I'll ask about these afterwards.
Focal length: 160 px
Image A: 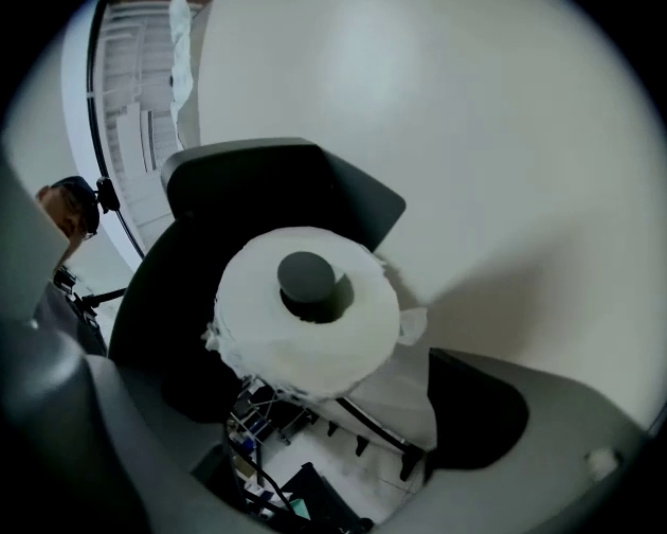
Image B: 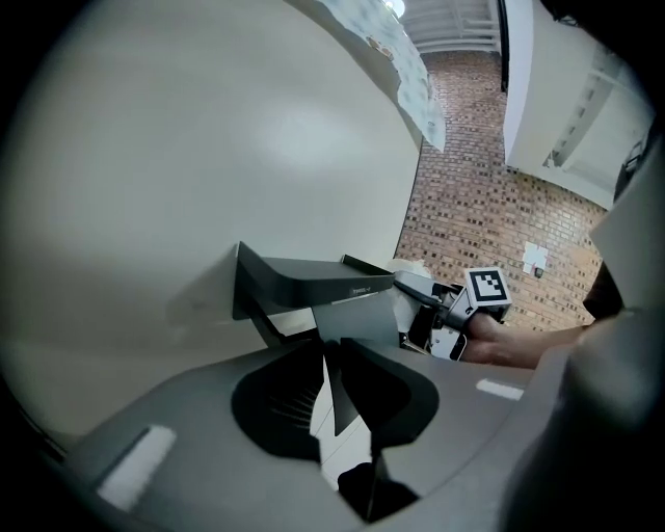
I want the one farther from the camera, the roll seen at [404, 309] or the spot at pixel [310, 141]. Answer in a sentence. Of the roll seen at [404, 309] and the spot at pixel [310, 141], the camera is farther from the roll seen at [404, 309].
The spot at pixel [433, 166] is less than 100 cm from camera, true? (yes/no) no
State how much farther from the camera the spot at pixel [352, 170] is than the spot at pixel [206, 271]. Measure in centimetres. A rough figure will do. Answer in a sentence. Behind the spot at pixel [206, 271], at a greater camera distance, sits the spot at pixel [352, 170], by 10 cm.
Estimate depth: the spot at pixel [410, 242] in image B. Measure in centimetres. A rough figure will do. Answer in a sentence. The spot at pixel [410, 242] in image B appears at a camera distance of 179 cm.
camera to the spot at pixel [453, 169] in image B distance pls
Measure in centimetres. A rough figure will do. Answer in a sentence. The spot at pixel [453, 169] in image B has a depth from the camera of 152 cm.
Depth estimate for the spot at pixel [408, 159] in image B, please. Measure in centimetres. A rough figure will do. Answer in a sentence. The spot at pixel [408, 159] in image B has a depth from the camera of 35 cm.
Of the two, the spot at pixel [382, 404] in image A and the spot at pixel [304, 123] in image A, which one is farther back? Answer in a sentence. For the spot at pixel [382, 404] in image A versus the spot at pixel [304, 123] in image A, the deeper object is the spot at pixel [382, 404] in image A.
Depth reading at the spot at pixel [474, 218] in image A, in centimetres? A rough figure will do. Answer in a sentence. The spot at pixel [474, 218] in image A has a depth from the camera of 8 cm.
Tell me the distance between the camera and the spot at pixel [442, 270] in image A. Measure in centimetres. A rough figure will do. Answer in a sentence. The camera depth at the spot at pixel [442, 270] in image A is 10 cm.
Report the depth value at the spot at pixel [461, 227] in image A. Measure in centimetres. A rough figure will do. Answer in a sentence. The distance between the camera and the spot at pixel [461, 227] in image A comes out to 8 cm.
